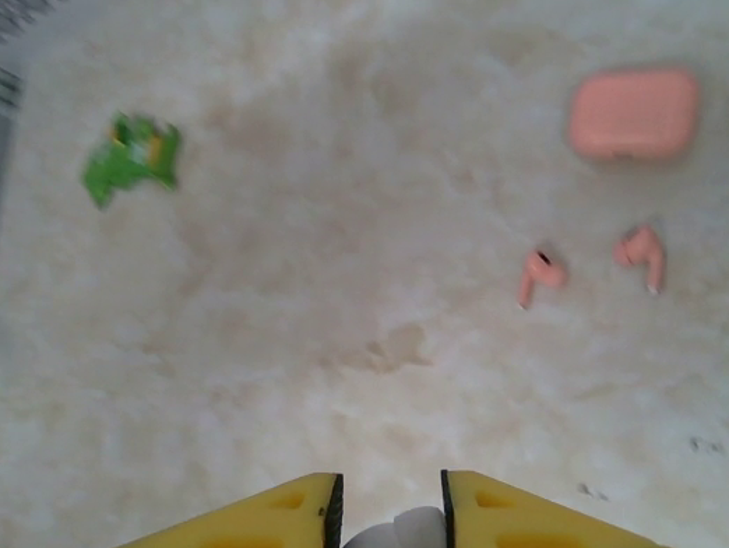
Operator: What depth does the camera see the surface at column 390, row 236 at? Roughly is fine.
Robot: 35 cm
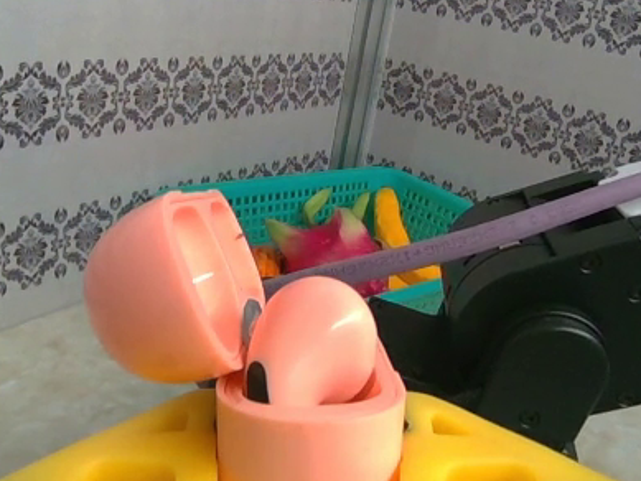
Operator: What depth does the camera see the surface at column 397, row 73 at? Roughly is fine.
Robot: 83 cm
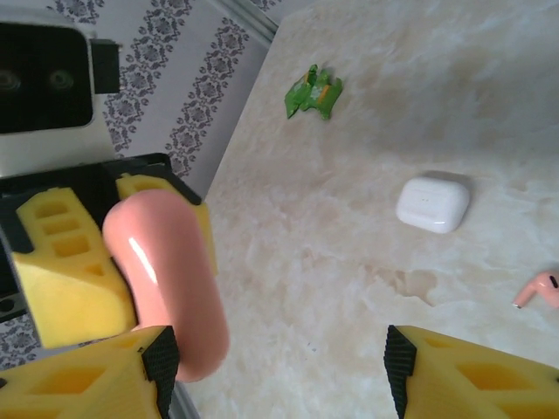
Operator: What depth does the camera see the surface at column 248, row 229 at? Roughly is fine.
Robot: 54 cm
